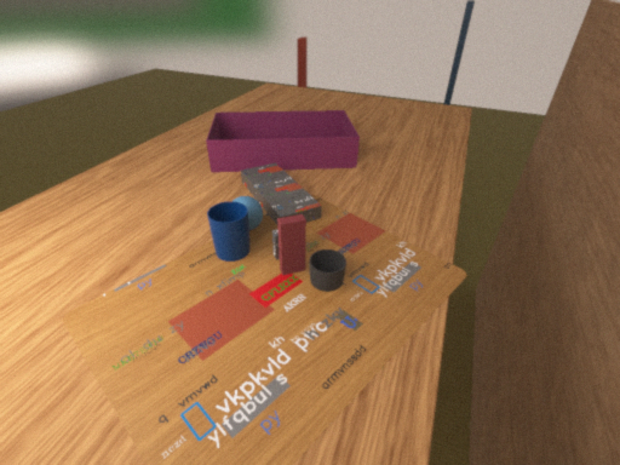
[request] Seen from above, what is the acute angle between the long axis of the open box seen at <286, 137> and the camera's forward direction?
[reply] 84 degrees
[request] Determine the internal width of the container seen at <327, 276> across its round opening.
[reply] 5.5 cm
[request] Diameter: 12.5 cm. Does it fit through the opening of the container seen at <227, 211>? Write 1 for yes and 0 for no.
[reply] 0
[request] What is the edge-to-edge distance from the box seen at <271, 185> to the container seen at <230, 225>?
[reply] 7.4 cm
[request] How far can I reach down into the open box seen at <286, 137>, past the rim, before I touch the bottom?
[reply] 8.2 cm
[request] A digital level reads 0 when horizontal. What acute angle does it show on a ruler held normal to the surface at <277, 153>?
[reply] 0 degrees
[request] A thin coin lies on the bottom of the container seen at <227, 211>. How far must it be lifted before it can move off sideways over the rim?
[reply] 8.3 cm
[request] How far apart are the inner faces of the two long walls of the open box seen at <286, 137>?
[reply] 21.0 cm
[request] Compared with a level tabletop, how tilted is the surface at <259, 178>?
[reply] 0 degrees
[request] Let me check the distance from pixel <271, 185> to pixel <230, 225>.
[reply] 23.1 cm
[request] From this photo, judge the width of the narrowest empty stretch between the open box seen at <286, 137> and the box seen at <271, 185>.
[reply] 2.5 cm
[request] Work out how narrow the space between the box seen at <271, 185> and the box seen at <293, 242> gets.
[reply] 11.1 cm
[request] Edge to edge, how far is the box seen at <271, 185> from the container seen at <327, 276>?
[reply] 13.4 cm
